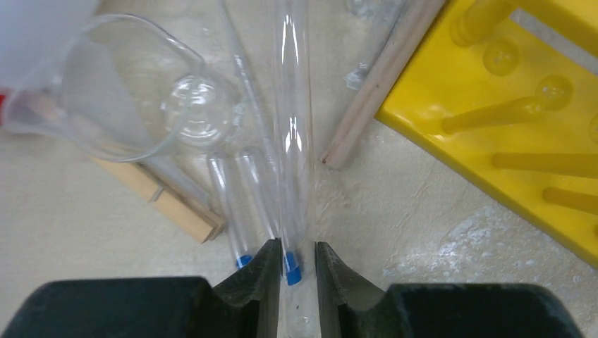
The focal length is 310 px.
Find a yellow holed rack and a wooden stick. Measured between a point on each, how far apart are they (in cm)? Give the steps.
Yellow holed rack: at (501, 77), depth ≈ 15.4 cm
Wooden stick: at (198, 221), depth ≈ 17.5 cm
Gap in the image plane ≈ 17.8 cm
Depth gap = 17.5 - 15.4 = 2.1 cm
Straight-line distance = sqrt(gap in the image plane^2 + depth gap^2) = sqrt(17.8^2 + 2.1^2) = 17.9 cm
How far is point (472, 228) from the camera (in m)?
0.176
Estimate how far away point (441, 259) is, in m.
0.179
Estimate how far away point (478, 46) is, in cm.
15.4
